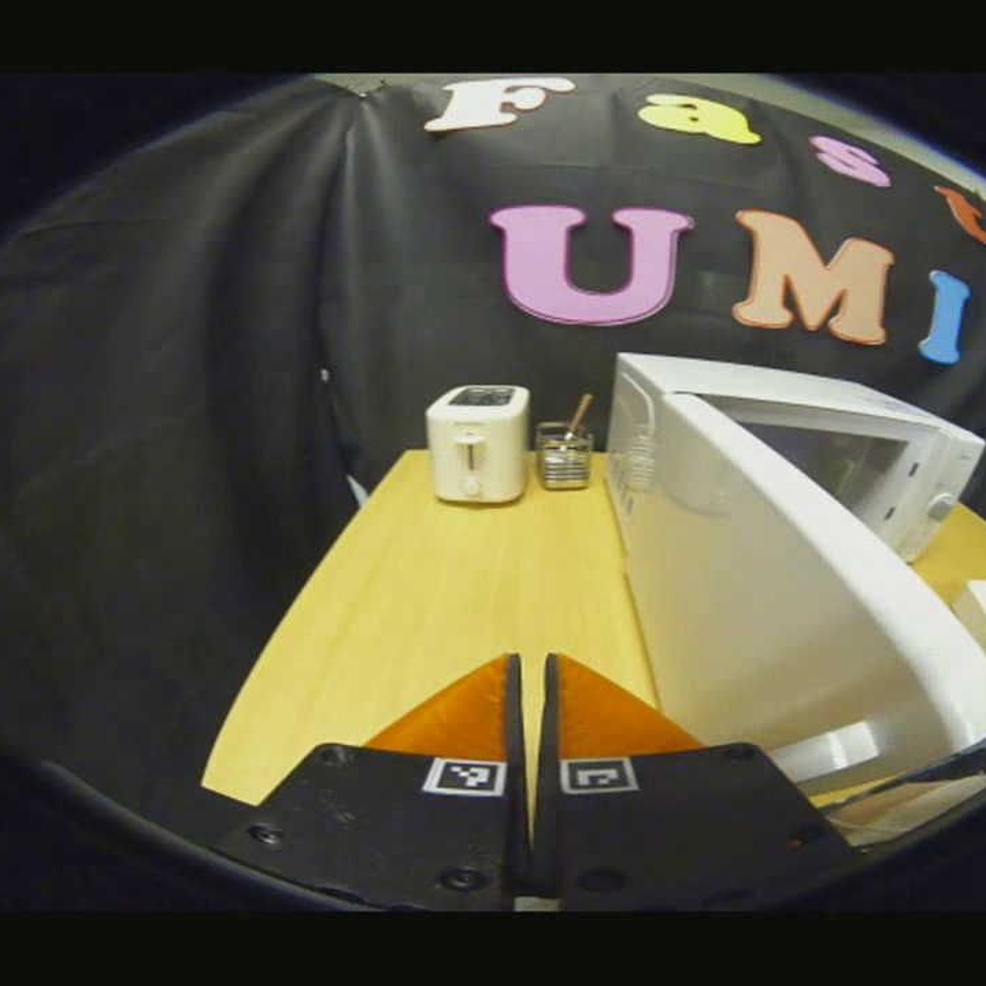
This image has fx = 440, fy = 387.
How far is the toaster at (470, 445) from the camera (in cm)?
57.3
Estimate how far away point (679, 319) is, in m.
0.64
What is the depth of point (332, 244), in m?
0.58
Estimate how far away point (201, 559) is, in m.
0.47
